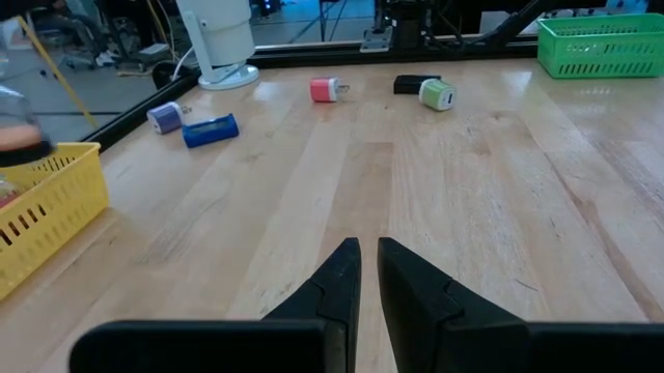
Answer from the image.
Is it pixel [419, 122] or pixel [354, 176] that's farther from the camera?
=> pixel [419, 122]
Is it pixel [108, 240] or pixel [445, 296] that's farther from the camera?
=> pixel [108, 240]
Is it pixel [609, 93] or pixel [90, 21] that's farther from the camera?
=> pixel [90, 21]
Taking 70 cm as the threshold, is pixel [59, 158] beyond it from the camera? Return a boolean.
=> False
